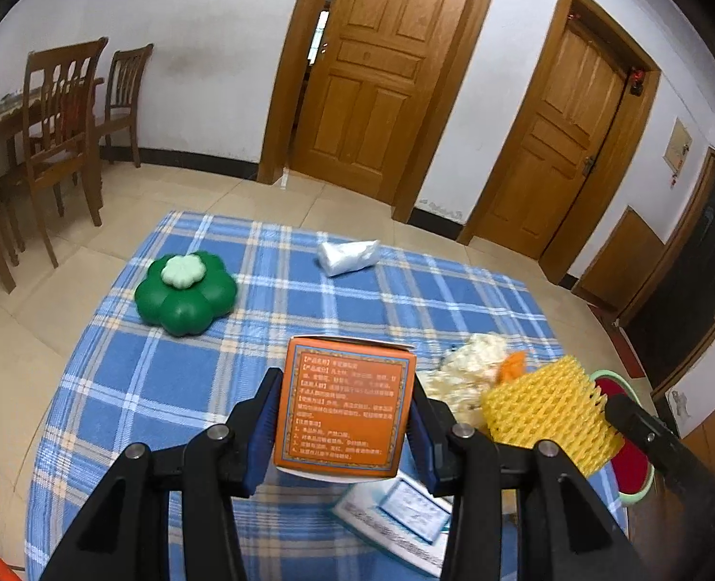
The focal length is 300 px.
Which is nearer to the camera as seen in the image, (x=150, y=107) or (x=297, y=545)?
(x=297, y=545)

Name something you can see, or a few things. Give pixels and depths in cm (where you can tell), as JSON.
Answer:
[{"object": "yellow foam net", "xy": [552, 413]}, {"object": "orange box", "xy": [346, 409], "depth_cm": 9.0}]

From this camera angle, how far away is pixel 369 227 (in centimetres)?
164.4

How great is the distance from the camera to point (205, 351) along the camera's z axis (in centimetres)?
20.8

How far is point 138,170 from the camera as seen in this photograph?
153.5 centimetres

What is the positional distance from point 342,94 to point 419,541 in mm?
2032

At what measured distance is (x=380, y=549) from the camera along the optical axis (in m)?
0.13

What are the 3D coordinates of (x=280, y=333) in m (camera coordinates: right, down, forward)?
(-0.066, 0.037, 0.246)

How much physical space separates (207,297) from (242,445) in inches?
7.17

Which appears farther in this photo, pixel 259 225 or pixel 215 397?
pixel 259 225

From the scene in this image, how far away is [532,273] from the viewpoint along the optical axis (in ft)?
6.30

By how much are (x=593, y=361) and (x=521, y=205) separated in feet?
3.94

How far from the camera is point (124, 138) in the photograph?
4.719ft

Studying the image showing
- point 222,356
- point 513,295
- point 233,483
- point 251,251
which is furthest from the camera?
point 513,295

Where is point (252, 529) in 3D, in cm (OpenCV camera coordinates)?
(-6.2, 14.4, 12.5)

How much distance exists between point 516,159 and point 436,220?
743 mm

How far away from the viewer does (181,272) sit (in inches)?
8.34

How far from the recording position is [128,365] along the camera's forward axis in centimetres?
17.2
